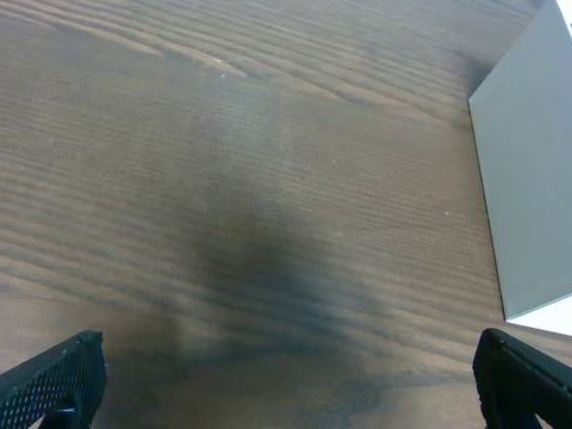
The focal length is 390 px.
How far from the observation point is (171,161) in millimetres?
230

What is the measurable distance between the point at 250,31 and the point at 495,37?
0.250 m

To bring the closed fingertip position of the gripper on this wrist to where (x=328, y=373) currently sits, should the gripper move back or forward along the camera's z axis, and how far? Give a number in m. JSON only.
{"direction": "forward", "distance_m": 0.092}

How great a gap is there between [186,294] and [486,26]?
1.301 ft

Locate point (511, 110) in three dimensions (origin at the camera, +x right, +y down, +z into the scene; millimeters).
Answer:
(151, -70, 259)

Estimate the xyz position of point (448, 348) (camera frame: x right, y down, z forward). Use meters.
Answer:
(0.087, 0.072, 0.207)

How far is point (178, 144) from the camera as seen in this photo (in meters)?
0.237

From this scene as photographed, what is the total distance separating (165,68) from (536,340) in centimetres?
29.0

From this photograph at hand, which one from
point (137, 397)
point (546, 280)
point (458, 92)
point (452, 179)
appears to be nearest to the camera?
point (137, 397)

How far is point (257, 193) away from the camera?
0.232 metres

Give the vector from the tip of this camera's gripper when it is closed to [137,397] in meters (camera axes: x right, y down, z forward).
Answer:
(-0.062, 0.045, 0.070)

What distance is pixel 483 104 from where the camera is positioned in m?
0.297

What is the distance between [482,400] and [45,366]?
0.095 m

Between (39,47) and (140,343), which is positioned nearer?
(140,343)

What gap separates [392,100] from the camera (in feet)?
0.990

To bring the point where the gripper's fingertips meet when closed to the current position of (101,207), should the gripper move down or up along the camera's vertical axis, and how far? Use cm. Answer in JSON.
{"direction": "up", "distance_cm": 3.7}

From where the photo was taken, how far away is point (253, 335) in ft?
0.620

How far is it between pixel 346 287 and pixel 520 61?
198 mm

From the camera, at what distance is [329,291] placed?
8.24 inches

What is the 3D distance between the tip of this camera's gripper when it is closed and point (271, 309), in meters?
0.103

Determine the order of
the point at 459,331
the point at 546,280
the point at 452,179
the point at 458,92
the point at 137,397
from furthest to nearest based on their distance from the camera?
the point at 458,92
the point at 452,179
the point at 459,331
the point at 546,280
the point at 137,397

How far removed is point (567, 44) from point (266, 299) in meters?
0.222

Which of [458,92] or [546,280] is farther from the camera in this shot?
[458,92]

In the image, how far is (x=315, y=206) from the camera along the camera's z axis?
0.236 meters

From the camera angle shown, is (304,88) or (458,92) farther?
(458,92)

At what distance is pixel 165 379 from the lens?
171 mm

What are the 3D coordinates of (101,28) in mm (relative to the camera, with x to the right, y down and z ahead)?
(-133, -135, 276)
